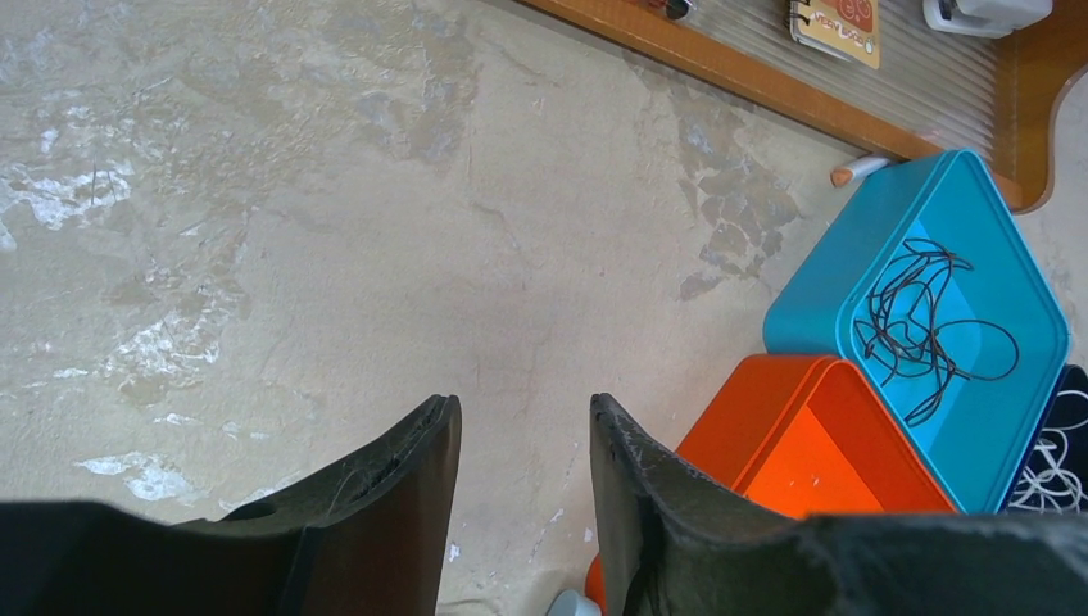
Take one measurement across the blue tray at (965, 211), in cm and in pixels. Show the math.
Actual size ≈ 19.8 cm
Edges: (835, 222), (1048, 397)
Size in pixels = √((1048 − 835)² + (397 − 222)²) = 276 px
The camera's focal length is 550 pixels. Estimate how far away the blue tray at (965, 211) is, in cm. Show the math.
Distance from the camera = focal length × actual size ÷ size in pixels = 550 × 19.8 ÷ 276 = 39.5 cm
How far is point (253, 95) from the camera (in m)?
0.230
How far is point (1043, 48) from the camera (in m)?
0.446
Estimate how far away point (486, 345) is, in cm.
26.9
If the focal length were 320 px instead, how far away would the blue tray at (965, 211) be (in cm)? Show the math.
Distance from the camera = focal length × actual size ÷ size in pixels = 320 × 19.8 ÷ 276 = 23.0 cm
